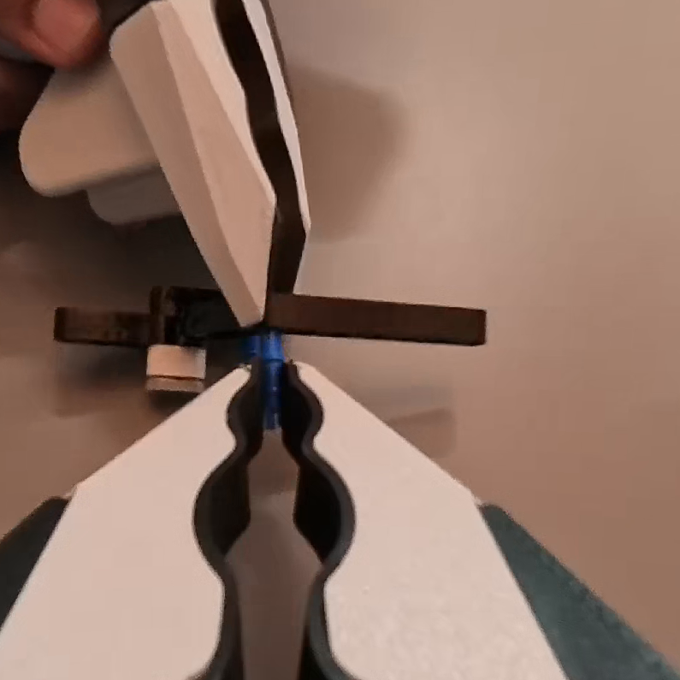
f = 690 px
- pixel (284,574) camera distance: 162mm.
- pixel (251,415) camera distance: 119mm.
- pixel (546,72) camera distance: 239mm.
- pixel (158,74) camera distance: 142mm.
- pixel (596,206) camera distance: 214mm.
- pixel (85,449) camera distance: 176mm.
